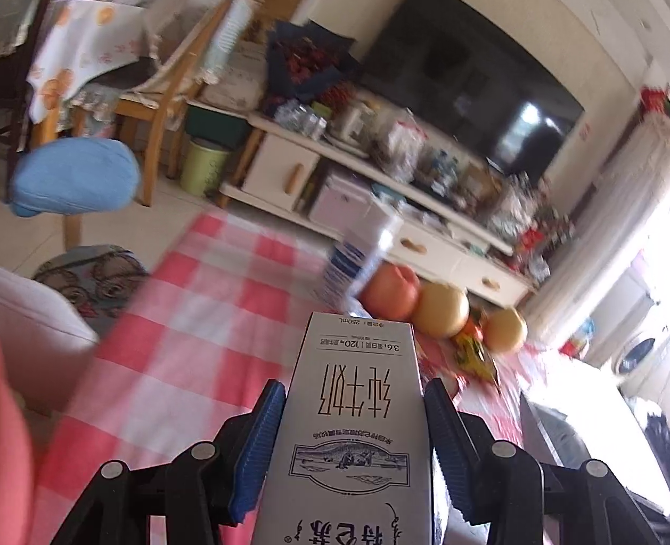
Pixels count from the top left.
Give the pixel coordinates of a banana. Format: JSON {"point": null}
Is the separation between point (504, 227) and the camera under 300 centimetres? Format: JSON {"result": true}
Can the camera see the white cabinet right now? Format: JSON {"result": true}
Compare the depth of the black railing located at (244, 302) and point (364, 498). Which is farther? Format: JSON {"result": null}
